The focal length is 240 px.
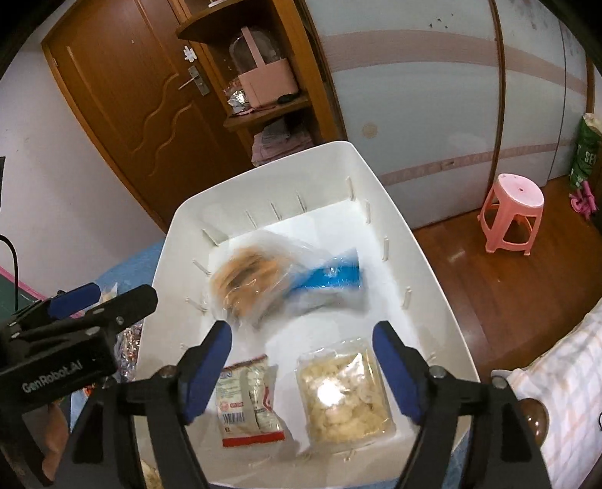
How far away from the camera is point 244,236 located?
341 millimetres

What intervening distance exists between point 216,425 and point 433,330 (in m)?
0.219

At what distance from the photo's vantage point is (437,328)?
0.418ft

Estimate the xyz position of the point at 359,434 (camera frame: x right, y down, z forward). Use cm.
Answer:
(4.1, 13.3, 12.2)

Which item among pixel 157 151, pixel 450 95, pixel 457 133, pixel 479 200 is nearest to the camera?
pixel 450 95

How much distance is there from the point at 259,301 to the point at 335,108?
2.075ft

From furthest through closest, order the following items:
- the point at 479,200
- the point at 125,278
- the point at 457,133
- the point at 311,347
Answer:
the point at 479,200, the point at 457,133, the point at 125,278, the point at 311,347

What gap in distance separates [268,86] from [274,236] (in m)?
0.636

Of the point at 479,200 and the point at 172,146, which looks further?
the point at 172,146

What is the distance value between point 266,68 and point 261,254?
70.1 centimetres

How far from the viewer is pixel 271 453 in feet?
0.477

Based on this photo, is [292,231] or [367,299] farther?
[292,231]

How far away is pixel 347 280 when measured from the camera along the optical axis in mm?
214

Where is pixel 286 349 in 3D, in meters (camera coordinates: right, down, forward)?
(-0.015, 0.103, 0.215)

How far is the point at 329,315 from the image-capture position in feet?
0.738

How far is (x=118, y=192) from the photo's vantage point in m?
1.167

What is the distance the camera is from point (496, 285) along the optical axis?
75.5 centimetres

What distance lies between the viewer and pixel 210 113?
109.0 cm

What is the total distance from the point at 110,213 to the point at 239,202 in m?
1.317

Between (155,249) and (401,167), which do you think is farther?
(401,167)

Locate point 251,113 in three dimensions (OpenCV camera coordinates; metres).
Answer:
(-0.170, -0.458, 0.719)

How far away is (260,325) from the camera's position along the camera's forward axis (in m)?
0.240

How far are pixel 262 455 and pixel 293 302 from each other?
0.162 metres
